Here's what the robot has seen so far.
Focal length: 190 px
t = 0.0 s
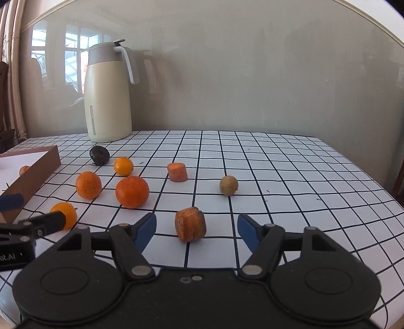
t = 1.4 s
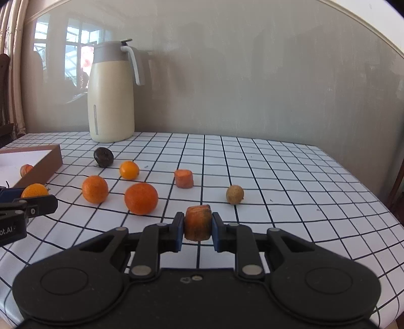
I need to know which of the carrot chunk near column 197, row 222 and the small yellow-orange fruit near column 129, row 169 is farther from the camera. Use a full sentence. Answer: In terms of distance to the camera, between the carrot chunk near column 197, row 222 and the small yellow-orange fruit near column 129, row 169 the larger belongs to the small yellow-orange fruit.
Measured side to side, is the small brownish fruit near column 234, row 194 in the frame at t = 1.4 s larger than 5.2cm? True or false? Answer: False.
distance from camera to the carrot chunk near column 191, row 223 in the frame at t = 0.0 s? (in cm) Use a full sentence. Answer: Looking through the camera, the carrot chunk near column 191, row 223 in the frame at t = 0.0 s is about 16.8cm away.
